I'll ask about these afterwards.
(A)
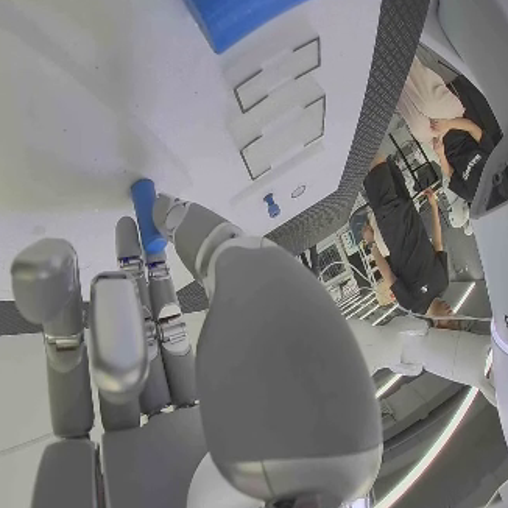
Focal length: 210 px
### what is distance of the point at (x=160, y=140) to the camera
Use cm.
11.1 cm

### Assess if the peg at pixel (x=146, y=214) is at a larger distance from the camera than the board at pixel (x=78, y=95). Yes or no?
yes

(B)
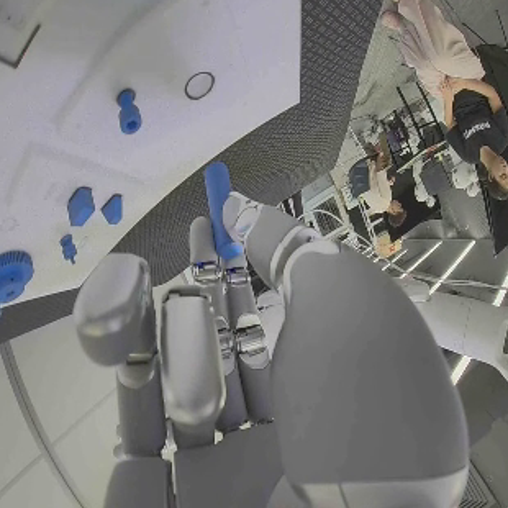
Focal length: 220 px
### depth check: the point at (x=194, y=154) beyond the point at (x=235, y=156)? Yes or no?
no

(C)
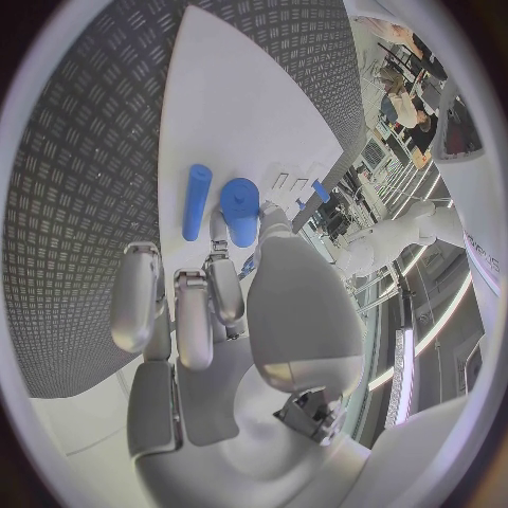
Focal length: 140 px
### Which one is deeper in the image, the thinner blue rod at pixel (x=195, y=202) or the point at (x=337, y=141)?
the point at (x=337, y=141)

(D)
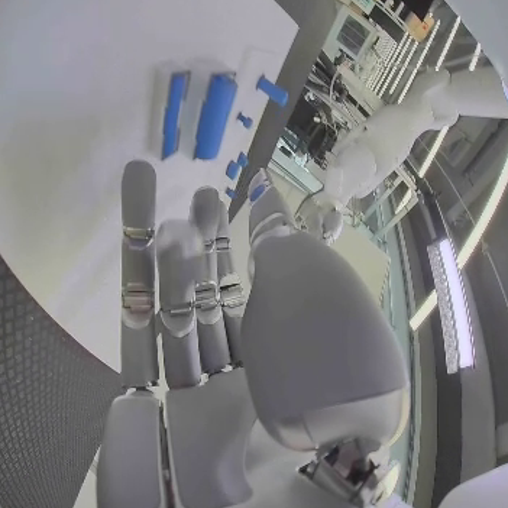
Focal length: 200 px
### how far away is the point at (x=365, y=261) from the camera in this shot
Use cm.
111.2 cm

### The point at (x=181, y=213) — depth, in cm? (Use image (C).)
10.5 cm

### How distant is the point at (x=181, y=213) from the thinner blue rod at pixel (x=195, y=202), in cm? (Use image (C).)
2.6 cm

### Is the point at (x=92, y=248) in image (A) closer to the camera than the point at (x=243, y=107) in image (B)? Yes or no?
yes

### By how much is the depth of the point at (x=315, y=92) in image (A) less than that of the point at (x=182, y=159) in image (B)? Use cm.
7.5 cm

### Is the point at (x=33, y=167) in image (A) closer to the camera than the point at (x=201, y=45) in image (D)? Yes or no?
yes

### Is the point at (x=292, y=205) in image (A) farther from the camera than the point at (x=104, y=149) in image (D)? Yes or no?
yes

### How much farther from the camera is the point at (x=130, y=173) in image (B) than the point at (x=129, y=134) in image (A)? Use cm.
8.6 cm

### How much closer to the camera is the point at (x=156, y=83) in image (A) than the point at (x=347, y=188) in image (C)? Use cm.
59.7 cm

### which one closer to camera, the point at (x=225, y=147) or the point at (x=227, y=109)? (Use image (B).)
the point at (x=227, y=109)

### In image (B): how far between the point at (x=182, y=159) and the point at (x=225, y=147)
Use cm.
4.9 cm

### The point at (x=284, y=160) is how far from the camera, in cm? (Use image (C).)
14.5 cm

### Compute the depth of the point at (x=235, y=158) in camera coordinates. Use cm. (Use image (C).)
10.2 cm

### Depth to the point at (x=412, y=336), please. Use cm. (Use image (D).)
156.2 cm

